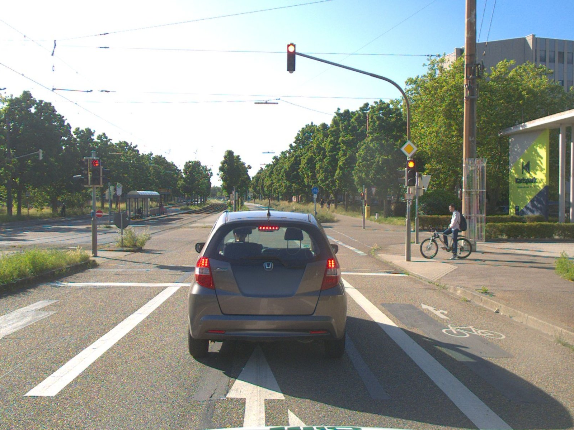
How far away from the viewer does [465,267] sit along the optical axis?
52.8 ft

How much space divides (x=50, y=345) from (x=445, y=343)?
466 cm

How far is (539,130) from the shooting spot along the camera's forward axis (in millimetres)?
49270

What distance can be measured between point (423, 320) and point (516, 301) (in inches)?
83.8

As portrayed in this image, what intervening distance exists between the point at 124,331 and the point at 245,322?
7.78 feet

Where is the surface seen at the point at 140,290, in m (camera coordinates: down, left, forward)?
(1.38, 2.82, 11.15)

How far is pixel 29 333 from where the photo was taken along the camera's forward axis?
718cm

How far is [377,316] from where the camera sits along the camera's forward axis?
8725mm

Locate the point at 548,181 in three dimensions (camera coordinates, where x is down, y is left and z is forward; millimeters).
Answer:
(-2647, -21990, 48733)

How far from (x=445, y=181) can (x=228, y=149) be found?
21.7 meters

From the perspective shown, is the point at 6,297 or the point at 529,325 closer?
the point at 529,325

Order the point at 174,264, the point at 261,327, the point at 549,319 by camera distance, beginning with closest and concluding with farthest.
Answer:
the point at 261,327 → the point at 549,319 → the point at 174,264

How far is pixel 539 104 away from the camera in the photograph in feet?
172

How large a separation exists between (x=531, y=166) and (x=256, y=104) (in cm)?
2605

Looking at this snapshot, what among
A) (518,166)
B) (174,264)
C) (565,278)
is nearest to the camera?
(565,278)

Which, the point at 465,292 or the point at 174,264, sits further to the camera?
the point at 174,264

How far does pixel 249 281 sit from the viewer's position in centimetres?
572

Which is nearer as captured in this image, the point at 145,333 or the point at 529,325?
the point at 145,333

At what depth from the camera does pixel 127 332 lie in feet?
23.9

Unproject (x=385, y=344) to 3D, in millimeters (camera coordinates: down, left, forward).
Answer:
(1472, -1180, 6928)

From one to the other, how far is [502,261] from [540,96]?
123ft

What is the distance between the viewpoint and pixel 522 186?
5139cm

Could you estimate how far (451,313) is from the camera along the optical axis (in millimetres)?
9157
